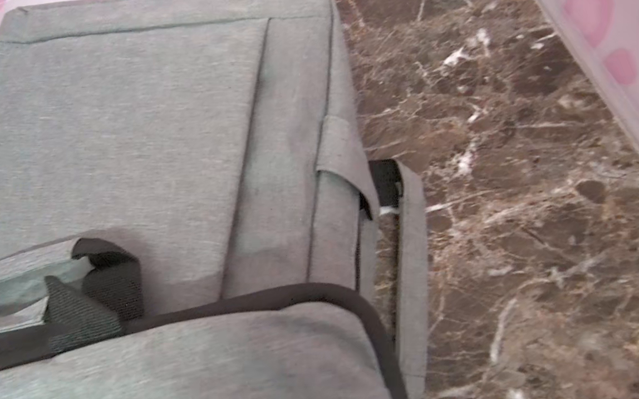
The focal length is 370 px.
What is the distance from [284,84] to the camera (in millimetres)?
263

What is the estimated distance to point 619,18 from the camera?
38.8 cm

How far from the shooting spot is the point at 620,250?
28.1 centimetres

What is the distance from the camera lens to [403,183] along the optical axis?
289 mm

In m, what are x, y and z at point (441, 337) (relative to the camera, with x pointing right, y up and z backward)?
(0.077, -0.085, -0.257)

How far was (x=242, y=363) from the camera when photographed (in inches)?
5.76

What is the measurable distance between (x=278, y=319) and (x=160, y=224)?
107 millimetres

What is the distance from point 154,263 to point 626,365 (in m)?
0.28

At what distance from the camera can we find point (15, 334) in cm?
17.1

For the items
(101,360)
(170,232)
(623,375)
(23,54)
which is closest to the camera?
(101,360)

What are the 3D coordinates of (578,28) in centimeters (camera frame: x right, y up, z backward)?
(22.8, 14.0, -42.2)

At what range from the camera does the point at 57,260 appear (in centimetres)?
19.8

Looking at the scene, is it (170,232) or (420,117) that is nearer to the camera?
(170,232)

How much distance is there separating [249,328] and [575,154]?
0.27m

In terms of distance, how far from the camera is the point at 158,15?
297 mm

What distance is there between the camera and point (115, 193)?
230mm

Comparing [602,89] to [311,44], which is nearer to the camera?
[311,44]

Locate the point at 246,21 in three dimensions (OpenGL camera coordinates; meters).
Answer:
(-0.056, 0.120, -0.285)

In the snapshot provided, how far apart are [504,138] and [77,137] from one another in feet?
1.04

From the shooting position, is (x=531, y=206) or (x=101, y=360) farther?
(x=531, y=206)

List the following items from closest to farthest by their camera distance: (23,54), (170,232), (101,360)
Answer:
(101,360) < (170,232) < (23,54)

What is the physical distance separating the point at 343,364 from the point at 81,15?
13.17 inches

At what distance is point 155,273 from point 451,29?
0.31 meters
